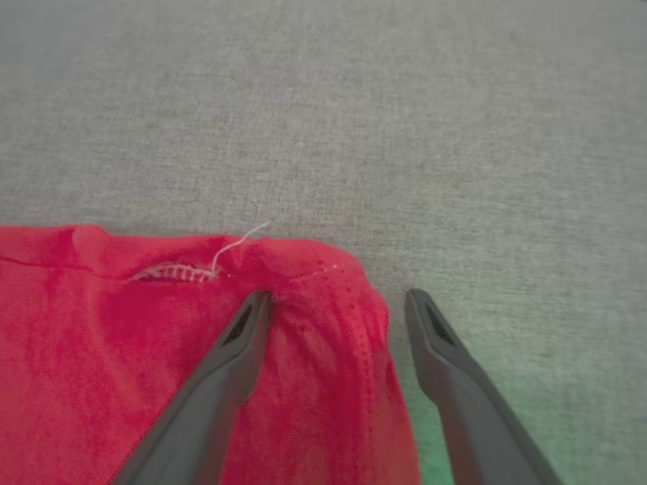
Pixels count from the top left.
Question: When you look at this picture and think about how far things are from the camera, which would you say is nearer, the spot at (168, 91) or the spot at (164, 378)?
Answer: The spot at (164, 378) is closest.

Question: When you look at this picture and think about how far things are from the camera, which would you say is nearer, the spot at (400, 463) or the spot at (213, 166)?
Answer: The spot at (400, 463) is closest.

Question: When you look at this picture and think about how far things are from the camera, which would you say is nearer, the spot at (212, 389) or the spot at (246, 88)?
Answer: The spot at (212, 389) is closest.

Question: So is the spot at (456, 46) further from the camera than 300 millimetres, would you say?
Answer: No

